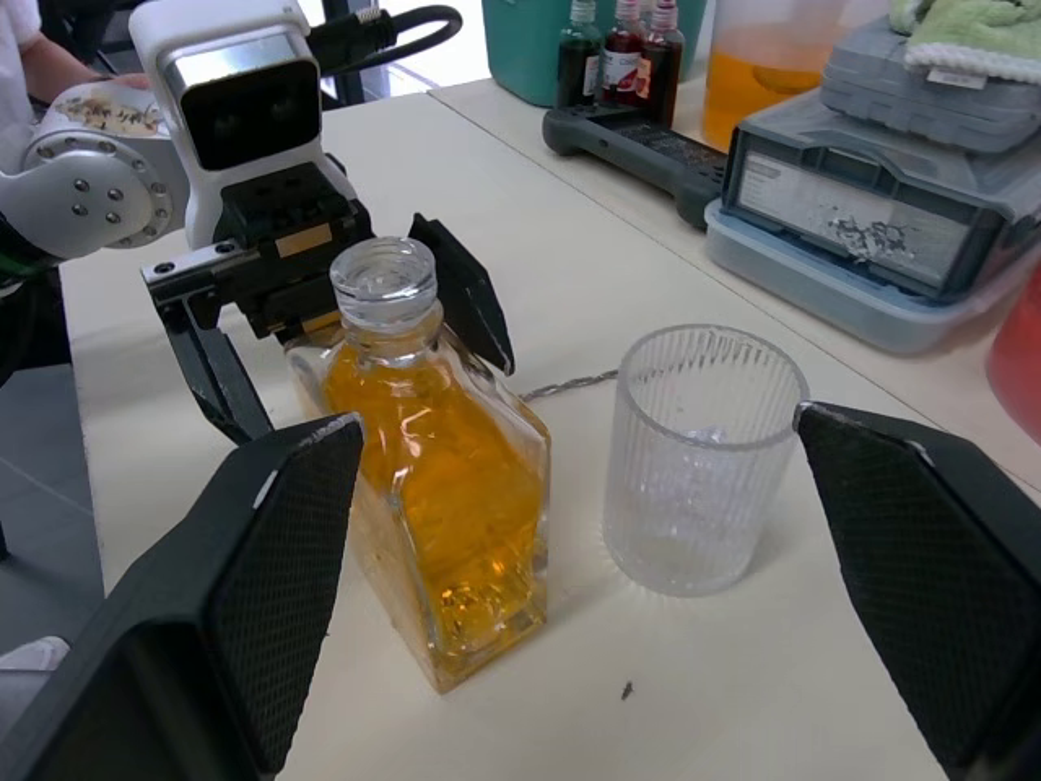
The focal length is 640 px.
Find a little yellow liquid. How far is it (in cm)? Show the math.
Location: (464, 488)
Edges: (396, 510), (519, 455)
Apparent size = √((519 − 396)² + (510 − 455)²) = 135 px
Real size ≈ 3.8 cm
Distance from the camera = focal length × real size / apparent size = 640 × 3.8 / 135 = 18.0 cm
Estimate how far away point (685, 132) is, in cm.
62.0
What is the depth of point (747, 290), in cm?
43.2
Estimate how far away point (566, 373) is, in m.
0.375
